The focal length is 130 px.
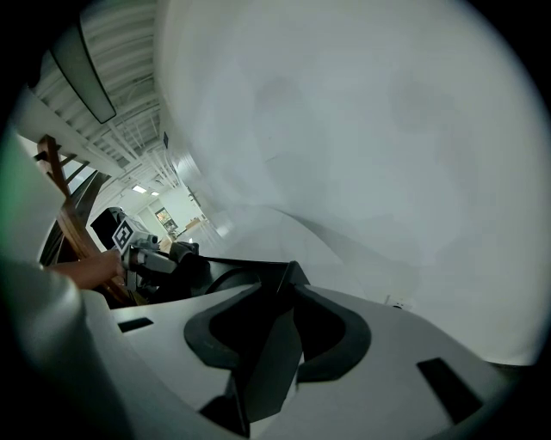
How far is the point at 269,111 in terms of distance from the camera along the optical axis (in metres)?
0.263

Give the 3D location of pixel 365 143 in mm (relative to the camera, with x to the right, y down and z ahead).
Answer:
(148, -128, 174)

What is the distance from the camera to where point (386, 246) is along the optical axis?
0.243 metres

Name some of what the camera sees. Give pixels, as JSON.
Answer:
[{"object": "box", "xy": [275, 335]}]

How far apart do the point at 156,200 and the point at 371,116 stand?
722.8 centimetres

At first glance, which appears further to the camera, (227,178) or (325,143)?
(227,178)

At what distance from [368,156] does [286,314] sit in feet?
0.846

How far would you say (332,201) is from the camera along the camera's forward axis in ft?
0.967

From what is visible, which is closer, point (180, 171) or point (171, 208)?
point (180, 171)

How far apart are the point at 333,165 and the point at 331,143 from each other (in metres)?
0.044

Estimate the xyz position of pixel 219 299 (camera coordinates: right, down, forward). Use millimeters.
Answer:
(-37, 51, 72)

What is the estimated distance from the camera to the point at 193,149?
32.33 inches

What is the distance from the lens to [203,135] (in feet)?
1.896

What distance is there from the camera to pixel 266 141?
0.331 metres

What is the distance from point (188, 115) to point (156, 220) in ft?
22.013

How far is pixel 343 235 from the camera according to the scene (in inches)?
12.76

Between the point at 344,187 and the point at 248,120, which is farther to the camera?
the point at 248,120

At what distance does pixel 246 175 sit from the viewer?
0.514 meters
